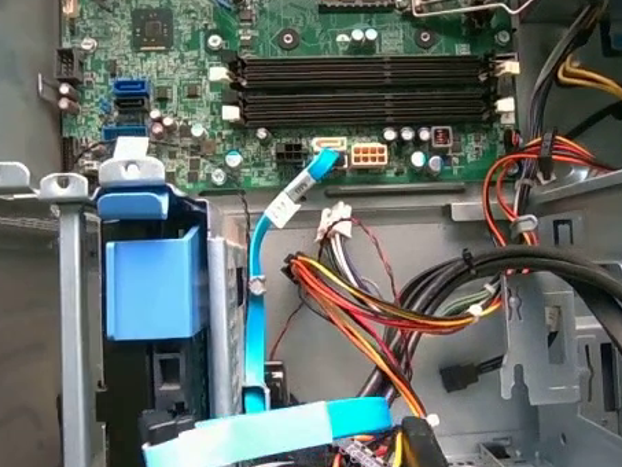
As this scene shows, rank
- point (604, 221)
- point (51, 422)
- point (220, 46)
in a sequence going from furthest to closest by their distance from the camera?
point (220, 46), point (51, 422), point (604, 221)

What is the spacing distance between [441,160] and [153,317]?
0.19 meters

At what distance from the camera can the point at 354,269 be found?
0.28 m

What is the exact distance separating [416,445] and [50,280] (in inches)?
8.59

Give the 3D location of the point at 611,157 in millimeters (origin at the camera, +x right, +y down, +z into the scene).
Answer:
(173, -44, 304)

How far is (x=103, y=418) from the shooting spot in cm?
14.6

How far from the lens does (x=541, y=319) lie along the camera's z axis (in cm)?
24.7

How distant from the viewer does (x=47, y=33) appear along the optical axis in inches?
11.14

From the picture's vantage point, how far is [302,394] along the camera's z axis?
0.974ft

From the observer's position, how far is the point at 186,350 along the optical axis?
149mm

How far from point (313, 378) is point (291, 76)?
6.41 inches

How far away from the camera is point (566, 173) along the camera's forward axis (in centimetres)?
26.0

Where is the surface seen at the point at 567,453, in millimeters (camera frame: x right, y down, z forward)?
(126, 109, 261)

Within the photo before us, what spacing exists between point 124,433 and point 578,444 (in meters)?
0.21

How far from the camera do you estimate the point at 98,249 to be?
153 mm

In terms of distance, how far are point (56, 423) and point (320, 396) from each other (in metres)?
0.13

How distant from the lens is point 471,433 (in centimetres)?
30.0

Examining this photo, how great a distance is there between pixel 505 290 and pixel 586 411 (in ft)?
0.23

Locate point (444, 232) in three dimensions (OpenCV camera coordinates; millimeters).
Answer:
(75, 0, 302)

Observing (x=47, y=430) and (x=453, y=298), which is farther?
(x=453, y=298)

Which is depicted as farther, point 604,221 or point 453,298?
point 453,298

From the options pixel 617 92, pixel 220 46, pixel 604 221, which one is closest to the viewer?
pixel 604 221

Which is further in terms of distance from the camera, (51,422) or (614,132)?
(614,132)
